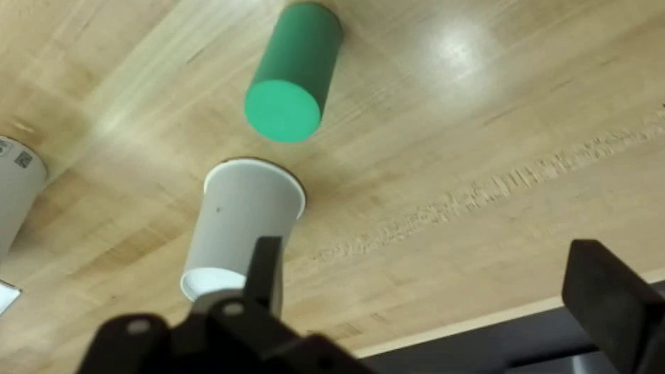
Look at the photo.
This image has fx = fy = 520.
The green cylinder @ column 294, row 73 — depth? about 234 mm
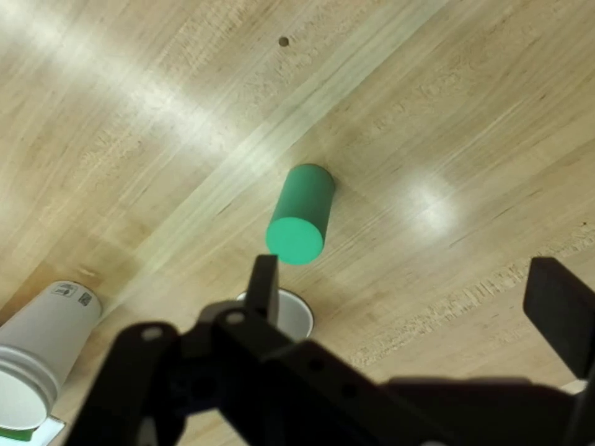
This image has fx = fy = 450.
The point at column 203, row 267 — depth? about 419 mm
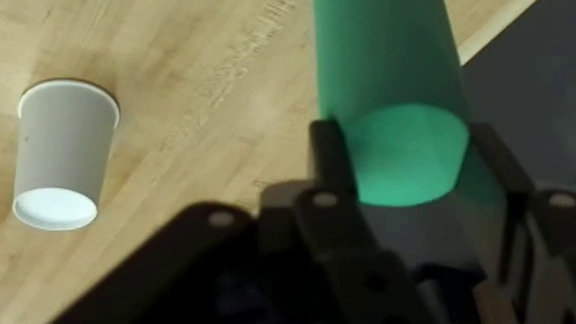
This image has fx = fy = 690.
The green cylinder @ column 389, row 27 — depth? about 173 mm
